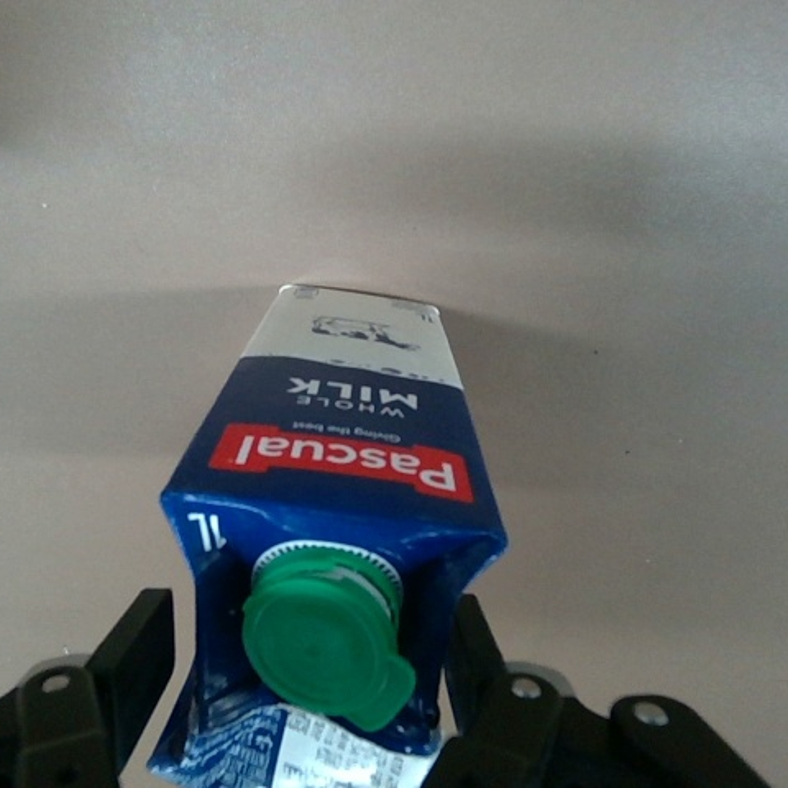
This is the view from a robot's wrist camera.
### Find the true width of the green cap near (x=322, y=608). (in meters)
0.030

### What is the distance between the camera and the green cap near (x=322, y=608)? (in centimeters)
11.9

